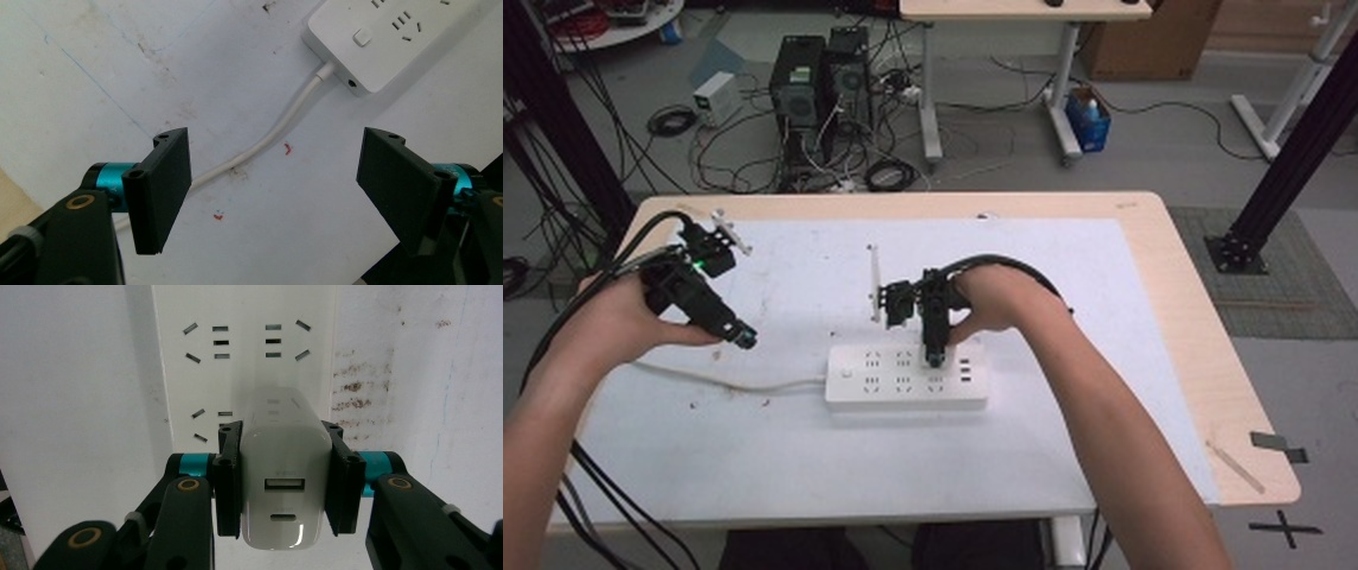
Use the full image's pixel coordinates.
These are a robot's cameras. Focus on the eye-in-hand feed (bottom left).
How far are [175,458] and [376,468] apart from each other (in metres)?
0.07

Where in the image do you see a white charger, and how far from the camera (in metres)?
(285, 481), 0.085 metres

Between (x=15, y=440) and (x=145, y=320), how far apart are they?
0.402ft

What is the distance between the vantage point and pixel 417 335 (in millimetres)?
150

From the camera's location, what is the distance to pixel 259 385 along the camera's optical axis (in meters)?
0.13

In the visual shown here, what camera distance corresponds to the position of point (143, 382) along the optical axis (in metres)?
0.16

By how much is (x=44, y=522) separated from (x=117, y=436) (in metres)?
0.10

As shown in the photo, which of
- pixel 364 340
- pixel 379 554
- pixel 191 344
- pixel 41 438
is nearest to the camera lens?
pixel 379 554

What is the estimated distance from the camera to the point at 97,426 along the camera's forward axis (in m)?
0.17

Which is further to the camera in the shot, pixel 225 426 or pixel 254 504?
pixel 225 426

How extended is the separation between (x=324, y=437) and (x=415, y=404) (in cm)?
11.8

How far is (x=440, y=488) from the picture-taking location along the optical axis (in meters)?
0.18

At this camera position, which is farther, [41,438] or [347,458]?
[41,438]

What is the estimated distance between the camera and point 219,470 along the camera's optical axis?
0.08 meters

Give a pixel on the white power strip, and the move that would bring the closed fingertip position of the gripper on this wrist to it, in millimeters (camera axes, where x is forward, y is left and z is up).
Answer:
[243,361], offset (15, 12, 39)

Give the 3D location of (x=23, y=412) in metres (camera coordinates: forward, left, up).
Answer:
(0.165, 0.147, 0.009)

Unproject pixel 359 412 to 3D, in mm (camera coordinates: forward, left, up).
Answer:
(165, -69, 9)

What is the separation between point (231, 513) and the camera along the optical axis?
0.267ft

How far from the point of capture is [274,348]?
125 millimetres
